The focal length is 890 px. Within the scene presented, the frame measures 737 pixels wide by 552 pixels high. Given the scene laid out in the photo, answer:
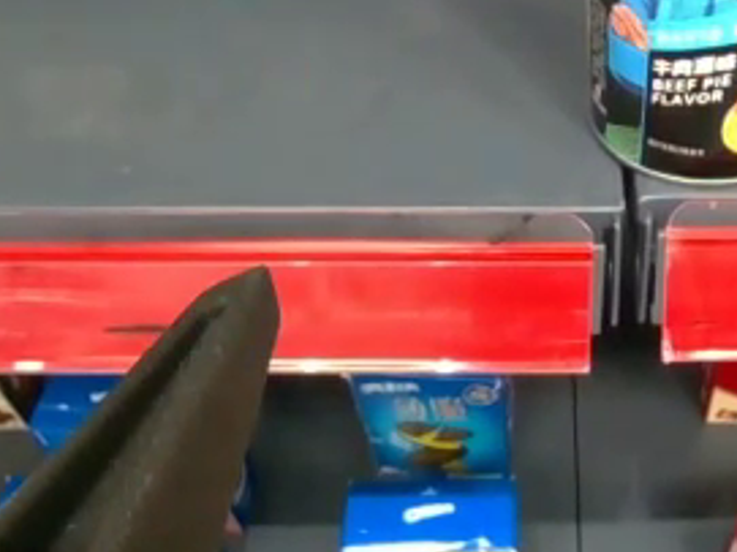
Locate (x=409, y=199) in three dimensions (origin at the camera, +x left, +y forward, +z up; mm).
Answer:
(-13, 260, 22)

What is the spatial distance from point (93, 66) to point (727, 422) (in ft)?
1.63

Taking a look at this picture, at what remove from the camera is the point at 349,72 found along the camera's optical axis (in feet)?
0.98

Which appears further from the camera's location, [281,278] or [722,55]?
[281,278]

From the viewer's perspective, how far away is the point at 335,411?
665mm

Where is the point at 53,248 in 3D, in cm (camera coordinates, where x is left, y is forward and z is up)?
(8.3, 26.8, 0.7)

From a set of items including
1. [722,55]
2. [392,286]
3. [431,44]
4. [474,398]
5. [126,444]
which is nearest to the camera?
[126,444]

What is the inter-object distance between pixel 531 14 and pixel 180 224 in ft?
0.45

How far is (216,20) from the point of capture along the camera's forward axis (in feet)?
1.07

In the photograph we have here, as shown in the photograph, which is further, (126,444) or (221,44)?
(221,44)

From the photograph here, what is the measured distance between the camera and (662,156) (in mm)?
251

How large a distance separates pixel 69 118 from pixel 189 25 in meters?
0.05

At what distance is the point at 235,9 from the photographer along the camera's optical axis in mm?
328

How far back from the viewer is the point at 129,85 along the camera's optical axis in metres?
0.31

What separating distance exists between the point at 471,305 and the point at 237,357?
151 mm

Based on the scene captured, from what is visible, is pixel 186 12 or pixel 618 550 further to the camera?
pixel 618 550

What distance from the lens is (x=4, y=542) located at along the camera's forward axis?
0.284ft

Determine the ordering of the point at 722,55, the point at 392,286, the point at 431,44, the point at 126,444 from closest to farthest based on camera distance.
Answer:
1. the point at 126,444
2. the point at 722,55
3. the point at 392,286
4. the point at 431,44

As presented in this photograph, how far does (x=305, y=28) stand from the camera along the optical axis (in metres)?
0.32

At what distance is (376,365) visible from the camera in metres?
0.27

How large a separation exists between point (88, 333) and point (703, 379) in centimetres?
47.4

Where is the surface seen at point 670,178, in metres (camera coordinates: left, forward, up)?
(-0.090, 0.255, 0.030)
